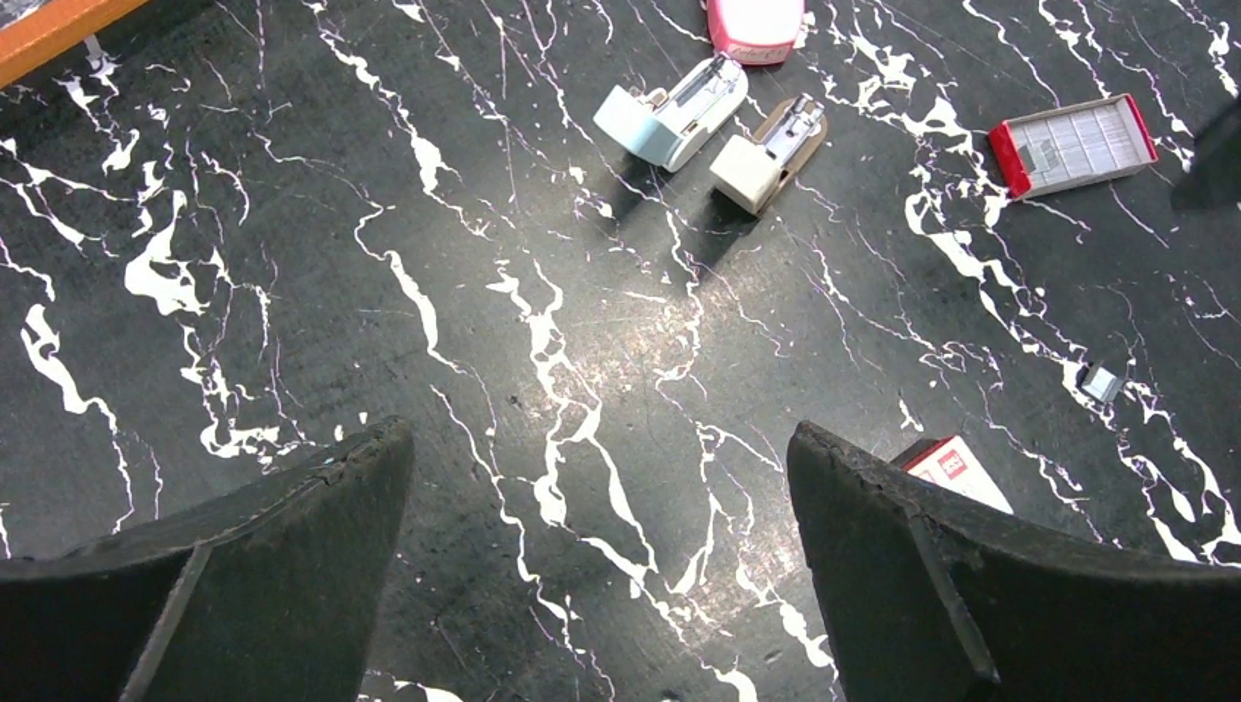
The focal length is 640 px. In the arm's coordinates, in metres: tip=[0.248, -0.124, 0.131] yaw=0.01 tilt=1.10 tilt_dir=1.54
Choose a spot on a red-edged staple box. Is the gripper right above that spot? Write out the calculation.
Red-edged staple box: at (1070, 146)
Going straight down, the gripper lands at: (582, 461)
Offset right in the image: about 0.235 m
Offset up in the image: about 0.150 m
Image right, in the arm's axes = (cos(yaw), sin(yaw)) = (cos(0.01), sin(0.01)) = (1.000, 0.010)
Image up, in the arm's axes = (-sin(yaw), cos(yaw)) = (-0.010, 1.000)
Move = offset right * image right + offset up * image up = 0.235 * (1.000, 0.010) + 0.150 * (-0.010, 1.000) = (0.233, 0.152) m
Target = tip + move = (0.248, -0.124) + (0.233, 0.152) = (0.481, 0.028) m
Distance to move = sqrt(0.233^2 + 0.152^2) = 0.278 m
Lined up (within 0.02 m)? 0.278 >= 0.02, so no
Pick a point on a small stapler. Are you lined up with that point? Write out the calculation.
Small stapler: at (755, 164)
Going straight down, the gripper lands at: (582, 461)
Offset right in the image: about 0.058 m
Offset up in the image: about 0.097 m
Image right, in the arm's axes = (cos(yaw), sin(yaw)) = (cos(0.01), sin(0.01)) = (1.000, 0.010)
Image up, in the arm's axes = (-sin(yaw), cos(yaw)) = (-0.010, 1.000)
Move = offset right * image right + offset up * image up = 0.058 * (1.000, 0.010) + 0.097 * (-0.010, 1.000) = (0.057, 0.098) m
Target = tip + move = (0.248, -0.124) + (0.057, 0.098) = (0.305, -0.026) m
Distance to move = sqrt(0.057^2 + 0.098^2) = 0.113 m
Lined up (within 0.02 m)? 0.113 >= 0.02, so no
